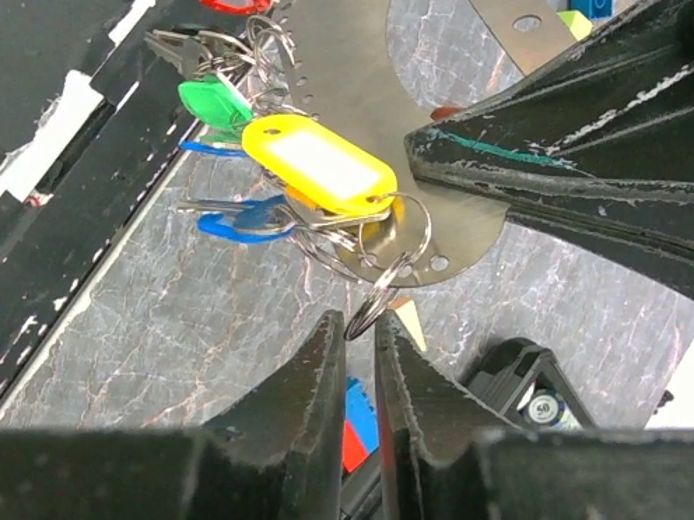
**Question:** Between the point at (409, 115) and the point at (70, 46), how much farther out is the latter?
**Answer:** about 0.140 metres

**Question:** Give me the depth of the point at (489, 77).
**Answer:** about 0.472 metres

**Question:** Using depth, how far is the point at (504, 211) from the point at (642, 207)?
**Answer:** about 0.033 metres

